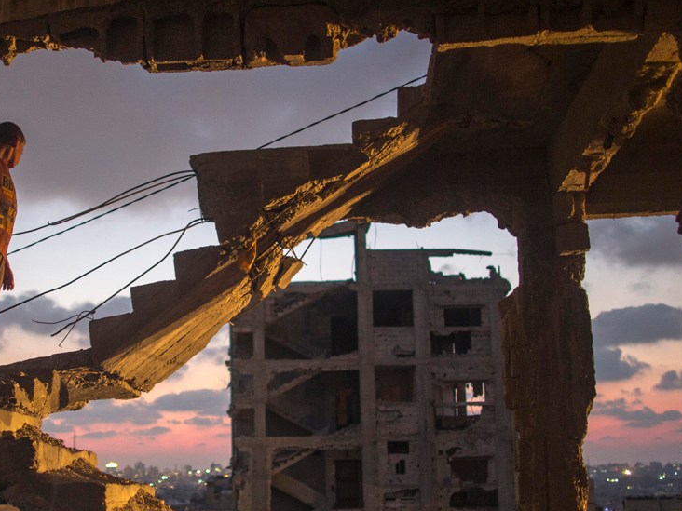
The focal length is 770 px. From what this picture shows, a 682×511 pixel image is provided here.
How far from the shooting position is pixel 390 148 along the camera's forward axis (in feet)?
25.1

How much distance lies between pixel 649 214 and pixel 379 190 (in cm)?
317

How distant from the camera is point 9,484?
5442 millimetres

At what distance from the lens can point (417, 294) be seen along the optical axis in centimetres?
3248

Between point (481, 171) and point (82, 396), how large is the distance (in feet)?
16.6

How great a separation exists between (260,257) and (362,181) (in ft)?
4.46

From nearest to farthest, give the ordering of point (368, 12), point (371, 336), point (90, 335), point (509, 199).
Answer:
point (368, 12) → point (90, 335) → point (509, 199) → point (371, 336)

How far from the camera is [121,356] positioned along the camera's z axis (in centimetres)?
721

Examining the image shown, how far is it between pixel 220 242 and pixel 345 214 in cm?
207

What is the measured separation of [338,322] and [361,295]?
2.55m

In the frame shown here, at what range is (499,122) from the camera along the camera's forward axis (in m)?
8.01

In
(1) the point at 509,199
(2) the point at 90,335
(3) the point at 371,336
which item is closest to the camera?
(2) the point at 90,335

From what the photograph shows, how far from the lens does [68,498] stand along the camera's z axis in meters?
5.39

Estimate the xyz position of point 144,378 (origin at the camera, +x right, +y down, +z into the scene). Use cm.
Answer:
(-214, 134, 816)

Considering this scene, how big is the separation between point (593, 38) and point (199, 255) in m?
3.94

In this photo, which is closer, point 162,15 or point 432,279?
point 162,15

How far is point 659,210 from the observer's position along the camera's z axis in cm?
937

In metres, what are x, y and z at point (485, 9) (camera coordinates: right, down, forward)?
(0.93, -1.60, 5.34)

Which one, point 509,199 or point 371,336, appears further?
point 371,336

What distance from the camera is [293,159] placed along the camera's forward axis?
813 centimetres

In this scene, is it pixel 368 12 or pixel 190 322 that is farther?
pixel 190 322

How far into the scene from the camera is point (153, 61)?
214 inches

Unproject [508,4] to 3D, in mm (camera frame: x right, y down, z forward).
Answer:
(1079, -1634, 5365)
